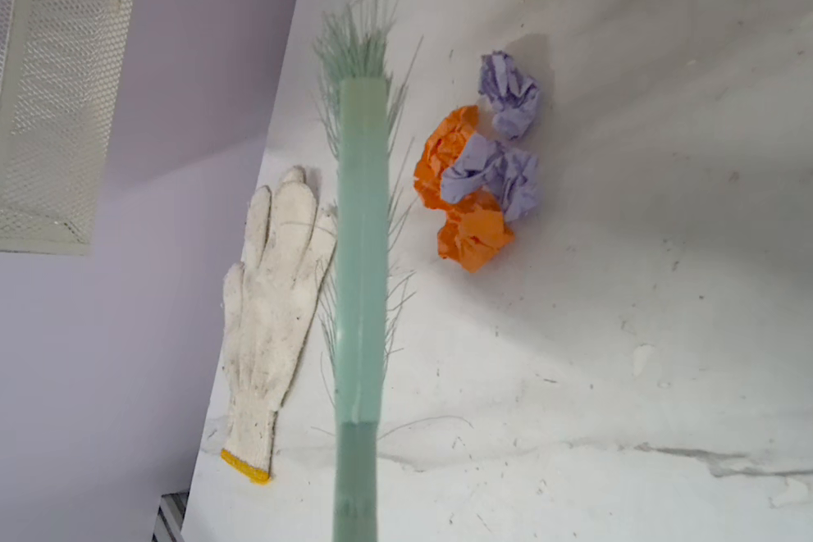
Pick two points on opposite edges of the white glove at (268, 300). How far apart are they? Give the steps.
Real span: about 21.4 cm
Edges: (224, 459), (304, 177)
Apparent span = sqrt((304 - 224)^2 + (459 - 177)^2) = 293 px
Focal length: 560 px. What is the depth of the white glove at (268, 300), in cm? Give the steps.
Distance from the camera = focal length * real span / apparent span = 560 * 21.4 / 293 = 40.9 cm
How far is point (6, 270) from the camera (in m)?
0.433
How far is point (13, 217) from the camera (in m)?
0.286
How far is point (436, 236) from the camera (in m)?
0.287
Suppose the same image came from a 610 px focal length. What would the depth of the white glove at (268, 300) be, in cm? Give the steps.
Distance from the camera = focal length * real span / apparent span = 610 * 21.4 / 293 = 44.6 cm
